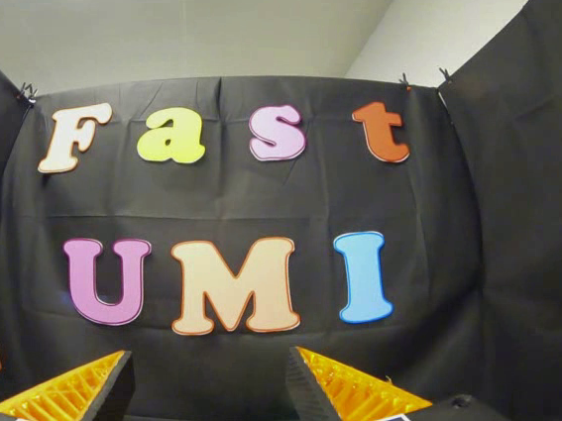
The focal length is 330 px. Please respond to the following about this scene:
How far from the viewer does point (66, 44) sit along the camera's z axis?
6.016 ft

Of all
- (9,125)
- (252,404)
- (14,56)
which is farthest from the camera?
(14,56)

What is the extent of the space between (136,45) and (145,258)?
2.160m

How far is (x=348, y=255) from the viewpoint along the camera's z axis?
2.979 ft

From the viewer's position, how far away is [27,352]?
66.8cm

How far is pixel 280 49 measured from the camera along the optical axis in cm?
233.1

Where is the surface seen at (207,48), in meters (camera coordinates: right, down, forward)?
(-0.490, -1.462, 2.237)

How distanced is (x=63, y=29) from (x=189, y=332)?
2510 millimetres

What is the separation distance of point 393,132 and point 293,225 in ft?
1.843

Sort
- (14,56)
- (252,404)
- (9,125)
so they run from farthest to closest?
(14,56)
(9,125)
(252,404)

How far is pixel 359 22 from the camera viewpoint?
80.78 inches

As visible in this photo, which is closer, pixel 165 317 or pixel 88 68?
pixel 165 317

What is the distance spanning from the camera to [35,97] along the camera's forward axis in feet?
3.151

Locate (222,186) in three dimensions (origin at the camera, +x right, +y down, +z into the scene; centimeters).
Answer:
(-17.0, -8.2, 95.3)

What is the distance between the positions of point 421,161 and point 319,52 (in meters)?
1.847

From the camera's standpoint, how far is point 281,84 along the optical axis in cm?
115.4

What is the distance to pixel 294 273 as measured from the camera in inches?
34.44

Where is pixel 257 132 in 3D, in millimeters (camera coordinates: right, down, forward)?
(-69, -295, 1054)

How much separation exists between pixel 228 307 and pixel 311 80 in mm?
962

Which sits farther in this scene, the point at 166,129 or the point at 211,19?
the point at 211,19

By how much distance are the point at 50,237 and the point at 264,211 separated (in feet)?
2.176

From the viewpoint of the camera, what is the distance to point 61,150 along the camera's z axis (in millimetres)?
921

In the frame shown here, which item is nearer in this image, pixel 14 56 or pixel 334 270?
pixel 334 270
